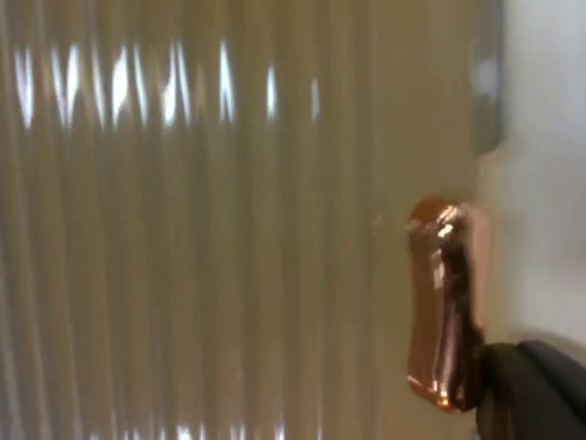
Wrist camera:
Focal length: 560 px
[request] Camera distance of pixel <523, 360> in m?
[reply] 0.108
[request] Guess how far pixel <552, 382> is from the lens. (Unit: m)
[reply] 0.098
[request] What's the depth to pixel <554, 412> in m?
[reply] 0.089
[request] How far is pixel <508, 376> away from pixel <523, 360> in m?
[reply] 0.008
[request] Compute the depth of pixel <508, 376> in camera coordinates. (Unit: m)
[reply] 0.102
